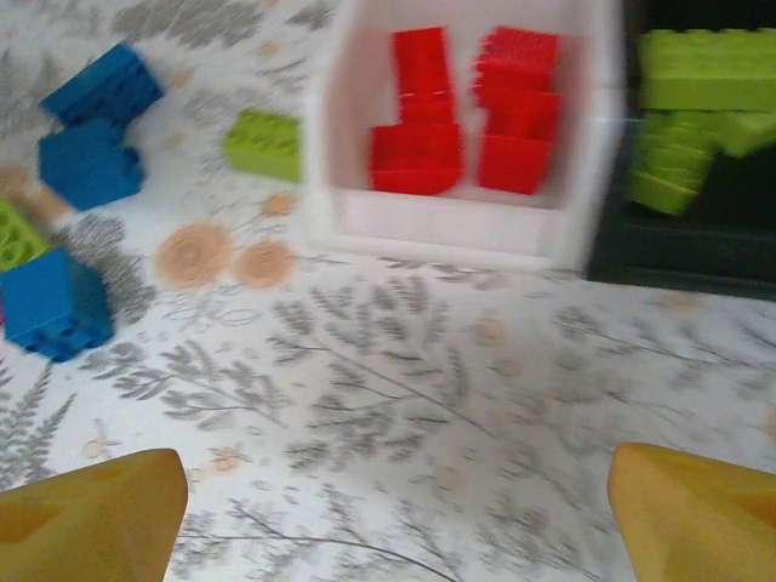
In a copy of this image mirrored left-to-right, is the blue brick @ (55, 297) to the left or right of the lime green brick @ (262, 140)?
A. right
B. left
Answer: A
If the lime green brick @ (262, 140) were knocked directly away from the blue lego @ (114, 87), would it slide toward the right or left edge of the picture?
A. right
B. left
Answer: A
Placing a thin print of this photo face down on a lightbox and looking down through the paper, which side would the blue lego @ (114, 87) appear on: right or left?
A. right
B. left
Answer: A
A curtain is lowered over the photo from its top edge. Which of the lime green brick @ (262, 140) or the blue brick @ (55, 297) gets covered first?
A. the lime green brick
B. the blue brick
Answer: A
